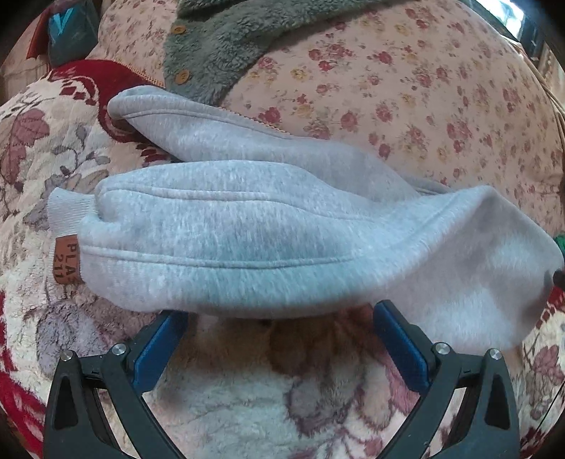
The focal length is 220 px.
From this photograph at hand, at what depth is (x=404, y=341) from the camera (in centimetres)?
7.3

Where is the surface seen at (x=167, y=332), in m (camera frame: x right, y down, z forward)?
(-0.052, 0.046, 0.082)

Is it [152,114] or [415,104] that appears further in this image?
[415,104]

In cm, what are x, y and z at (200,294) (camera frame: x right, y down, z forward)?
(-3.8, 3.0, 9.4)

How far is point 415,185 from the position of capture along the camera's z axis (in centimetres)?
29.8

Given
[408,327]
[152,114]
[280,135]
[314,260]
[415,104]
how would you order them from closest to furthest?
[408,327]
[314,260]
[152,114]
[280,135]
[415,104]

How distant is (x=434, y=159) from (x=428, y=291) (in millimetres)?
245

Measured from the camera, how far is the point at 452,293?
0.159 m

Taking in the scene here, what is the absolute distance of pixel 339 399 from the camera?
10.5 cm

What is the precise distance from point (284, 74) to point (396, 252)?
0.302 metres

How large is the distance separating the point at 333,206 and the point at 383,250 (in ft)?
0.173

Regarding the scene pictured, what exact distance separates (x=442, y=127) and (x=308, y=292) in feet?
1.197

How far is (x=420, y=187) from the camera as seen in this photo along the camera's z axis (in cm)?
29.7

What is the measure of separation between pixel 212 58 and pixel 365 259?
0.335 meters

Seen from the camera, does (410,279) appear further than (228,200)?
Yes

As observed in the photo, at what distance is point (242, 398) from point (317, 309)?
0.068 metres

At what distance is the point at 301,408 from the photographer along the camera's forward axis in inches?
3.84

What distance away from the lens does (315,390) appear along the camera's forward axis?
0.351 ft

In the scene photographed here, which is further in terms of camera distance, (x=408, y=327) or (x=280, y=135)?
(x=280, y=135)

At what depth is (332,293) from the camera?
0.105 m

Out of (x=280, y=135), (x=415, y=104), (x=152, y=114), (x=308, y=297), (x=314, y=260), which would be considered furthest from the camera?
(x=415, y=104)

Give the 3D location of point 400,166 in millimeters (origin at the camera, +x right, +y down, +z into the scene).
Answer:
(180, -98, 293)

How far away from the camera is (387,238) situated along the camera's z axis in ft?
0.456
